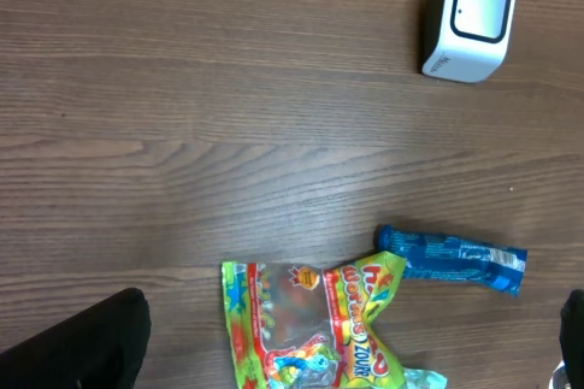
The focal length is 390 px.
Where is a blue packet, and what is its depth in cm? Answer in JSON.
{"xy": [446, 257], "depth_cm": 42.0}
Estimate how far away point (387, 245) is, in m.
0.41
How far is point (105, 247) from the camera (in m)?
0.36
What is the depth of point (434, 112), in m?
0.49
